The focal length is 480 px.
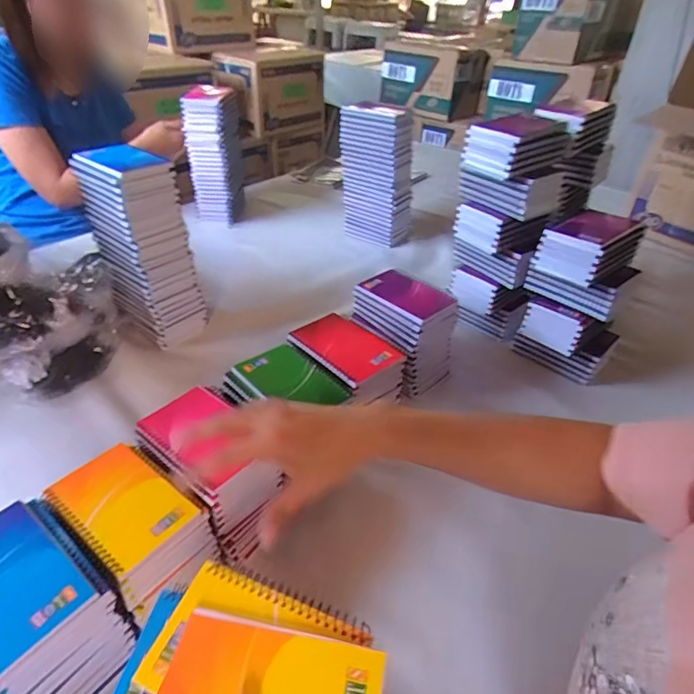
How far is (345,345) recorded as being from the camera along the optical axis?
0.586 meters

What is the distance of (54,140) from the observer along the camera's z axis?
1.038m

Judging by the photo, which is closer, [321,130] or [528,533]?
[528,533]

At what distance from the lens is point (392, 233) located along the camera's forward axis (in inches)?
42.61

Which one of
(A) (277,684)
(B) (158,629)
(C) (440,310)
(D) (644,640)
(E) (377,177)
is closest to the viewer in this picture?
(D) (644,640)

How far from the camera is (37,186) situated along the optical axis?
3.411 ft

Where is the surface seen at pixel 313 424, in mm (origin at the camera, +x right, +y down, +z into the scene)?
(-25, 58, 357)

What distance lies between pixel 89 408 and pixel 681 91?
1.238 m

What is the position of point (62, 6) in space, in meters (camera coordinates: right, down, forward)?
(-0.557, -0.667, 0.943)

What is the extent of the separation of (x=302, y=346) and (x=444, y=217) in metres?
0.751

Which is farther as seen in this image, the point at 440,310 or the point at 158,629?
the point at 440,310

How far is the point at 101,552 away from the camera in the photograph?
401 millimetres

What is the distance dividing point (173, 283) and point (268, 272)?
1.106ft

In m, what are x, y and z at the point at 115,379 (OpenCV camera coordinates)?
(-0.342, 0.048, 0.711)

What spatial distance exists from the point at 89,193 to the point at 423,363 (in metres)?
0.526

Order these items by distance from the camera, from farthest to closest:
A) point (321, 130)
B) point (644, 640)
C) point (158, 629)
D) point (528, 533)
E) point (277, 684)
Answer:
point (321, 130), point (528, 533), point (158, 629), point (277, 684), point (644, 640)

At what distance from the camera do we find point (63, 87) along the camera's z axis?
105.2 cm

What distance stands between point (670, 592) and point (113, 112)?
136.0 cm

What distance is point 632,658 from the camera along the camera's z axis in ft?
0.803

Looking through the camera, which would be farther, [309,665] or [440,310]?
[440,310]

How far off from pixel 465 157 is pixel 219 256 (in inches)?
22.81

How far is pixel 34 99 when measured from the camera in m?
0.981

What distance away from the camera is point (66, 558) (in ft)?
1.256
